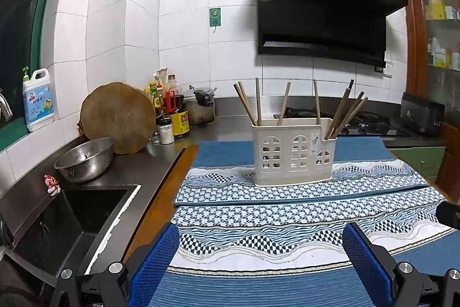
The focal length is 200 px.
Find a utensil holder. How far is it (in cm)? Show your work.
Location: (294, 153)
Edges: (293, 118), (296, 184)
Size in pixels = √((296 - 293)² + (184 - 118)²) = 66 px
Physical size ≈ 15.7 cm
Depth = focal length · physical size / size in pixels = 200 · 15.7 / 66 = 47.6 cm
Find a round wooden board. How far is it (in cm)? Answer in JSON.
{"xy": [118, 111], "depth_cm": 64.2}
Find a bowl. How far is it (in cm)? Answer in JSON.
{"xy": [99, 156], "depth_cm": 52.8}
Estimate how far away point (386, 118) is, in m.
1.057
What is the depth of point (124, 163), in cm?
64.8
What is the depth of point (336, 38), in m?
1.030
